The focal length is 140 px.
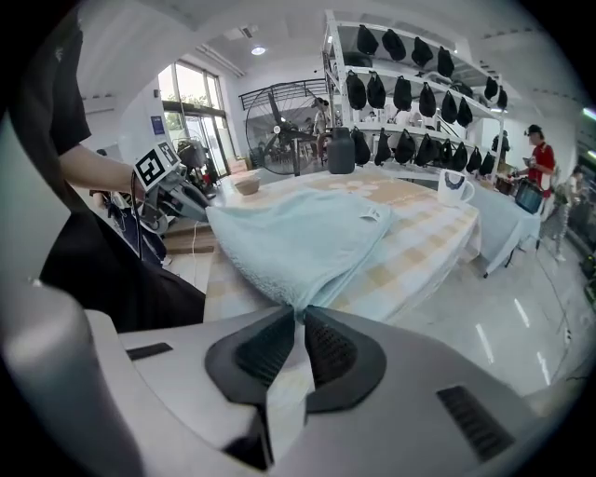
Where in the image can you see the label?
(372, 215)

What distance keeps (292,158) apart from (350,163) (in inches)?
30.65

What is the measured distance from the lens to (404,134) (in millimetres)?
776

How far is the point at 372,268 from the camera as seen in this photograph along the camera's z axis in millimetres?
176

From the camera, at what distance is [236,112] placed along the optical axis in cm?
428.8

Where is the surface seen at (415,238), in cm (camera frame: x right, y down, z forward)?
(20.4, 0.6, 20.9)

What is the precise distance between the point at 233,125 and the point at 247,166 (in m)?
1.940

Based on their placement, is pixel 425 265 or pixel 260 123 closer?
pixel 425 265

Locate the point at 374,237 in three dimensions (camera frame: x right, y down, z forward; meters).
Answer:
(0.118, 0.002, 0.210)

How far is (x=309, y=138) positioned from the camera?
3.253ft

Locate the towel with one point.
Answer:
[293,239]

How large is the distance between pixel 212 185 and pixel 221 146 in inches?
82.71

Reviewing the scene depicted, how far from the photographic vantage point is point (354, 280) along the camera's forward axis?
0.538 feet

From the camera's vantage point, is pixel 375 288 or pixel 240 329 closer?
pixel 240 329

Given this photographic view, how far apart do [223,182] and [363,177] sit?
14.852ft

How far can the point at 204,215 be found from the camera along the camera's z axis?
10.26 inches

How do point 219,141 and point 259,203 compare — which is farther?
point 219,141

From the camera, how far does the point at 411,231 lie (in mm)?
227

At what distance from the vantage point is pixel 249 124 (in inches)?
187.05
